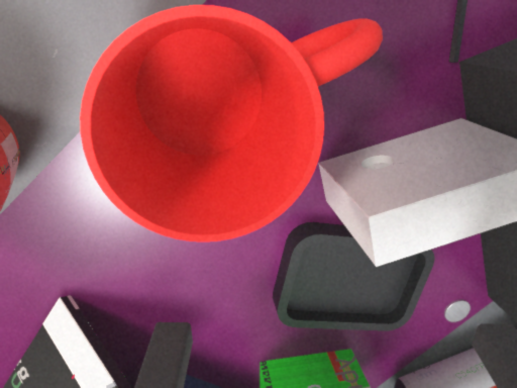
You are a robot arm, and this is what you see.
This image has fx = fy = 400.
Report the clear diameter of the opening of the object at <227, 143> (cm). 6.8
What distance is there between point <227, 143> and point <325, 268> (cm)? 9.5
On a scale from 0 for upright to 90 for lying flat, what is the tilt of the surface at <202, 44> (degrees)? 90
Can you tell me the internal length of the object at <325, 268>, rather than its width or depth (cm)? 7.7
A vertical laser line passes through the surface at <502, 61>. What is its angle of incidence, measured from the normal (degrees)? 90
